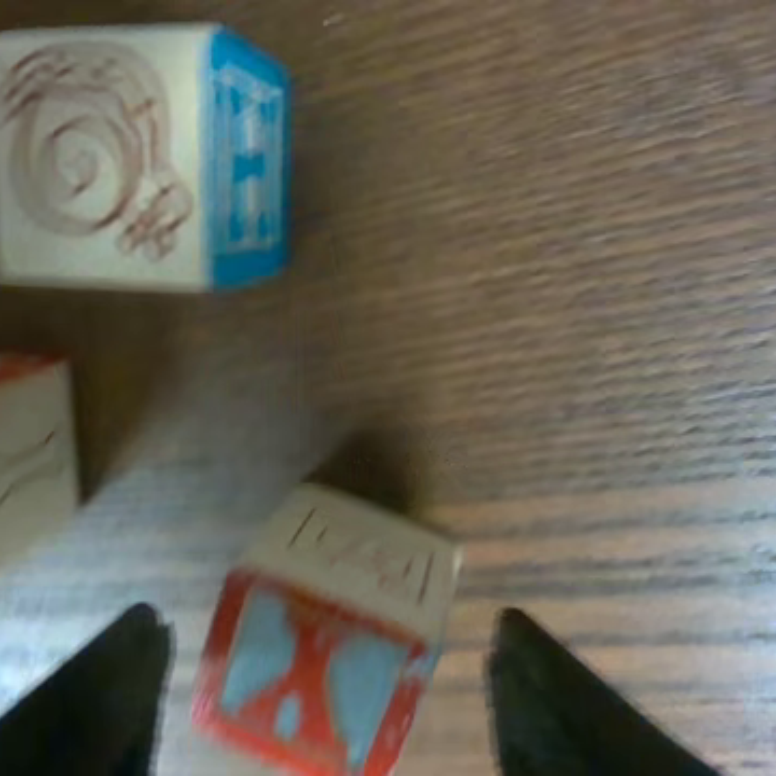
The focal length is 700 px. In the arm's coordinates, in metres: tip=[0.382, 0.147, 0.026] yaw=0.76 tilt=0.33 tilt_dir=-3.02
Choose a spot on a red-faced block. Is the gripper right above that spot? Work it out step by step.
Red-faced block: at (320, 647)
Spot straight below the gripper: (328, 629)
Error right in the picture ~ -0.001 m
Error up in the picture ~ -0.002 m
Picture right, in the arm's axes = (cos(yaw), sin(yaw)) = (cos(0.76), sin(0.76)) = (0.725, 0.689)
Picture up, in the arm's axes = (-sin(yaw), cos(yaw)) = (-0.689, 0.725)
Move = error right * picture right + error up * picture up = -0.001 * (0.725, 0.689) + (-0.002) * (-0.689, 0.725) = (0.001, -0.002) m
Goal = tip + move = (0.382, 0.147) + (0.001, -0.002) = (0.383, 0.145) m
Distance to move = sqrt(0.001**2 + (-0.002)**2) = 0.002 m
Lined up (within 0.02 m)? 0.002 < 0.02, so yes
